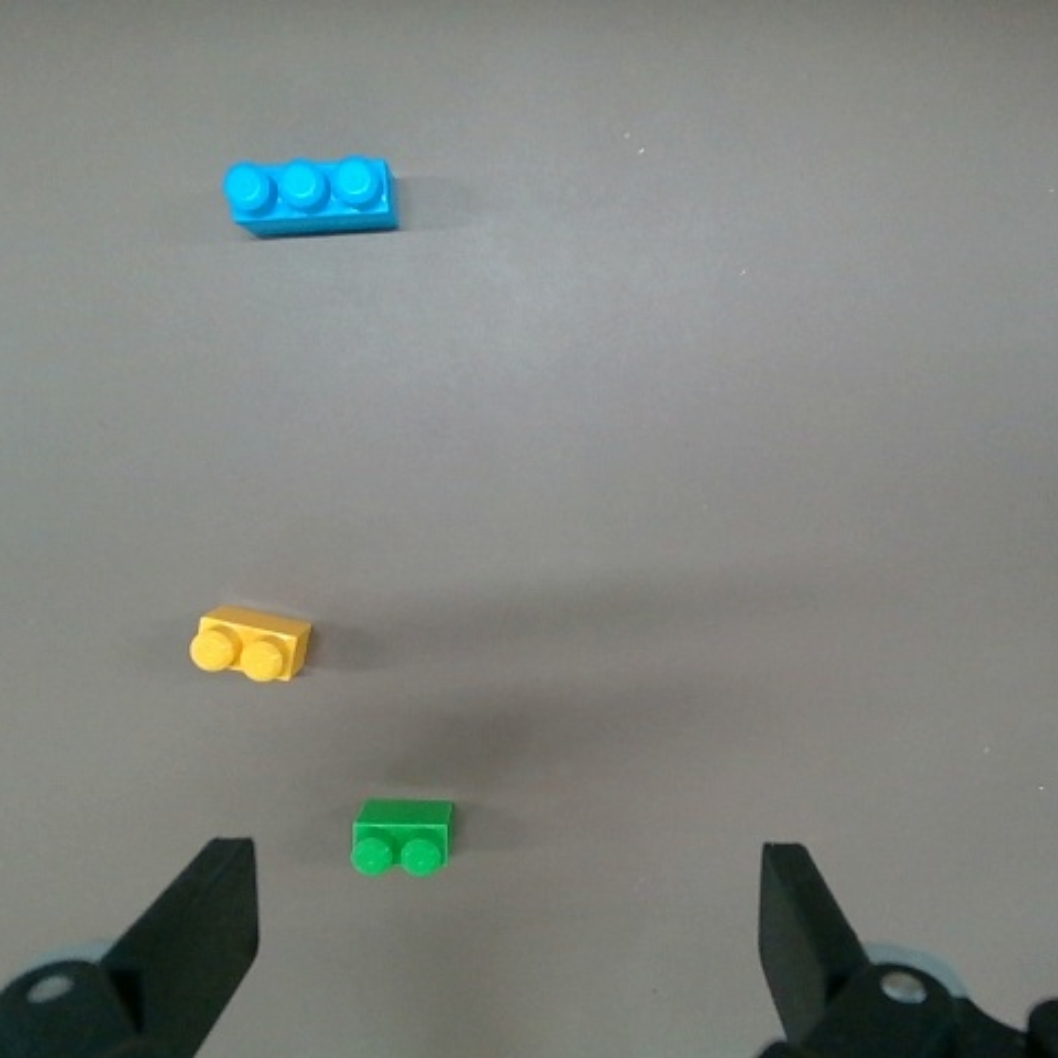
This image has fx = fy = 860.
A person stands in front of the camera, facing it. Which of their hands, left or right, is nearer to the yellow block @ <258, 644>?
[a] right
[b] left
[a] right

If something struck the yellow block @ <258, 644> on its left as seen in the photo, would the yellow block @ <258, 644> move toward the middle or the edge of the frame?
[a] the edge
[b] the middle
[b] the middle

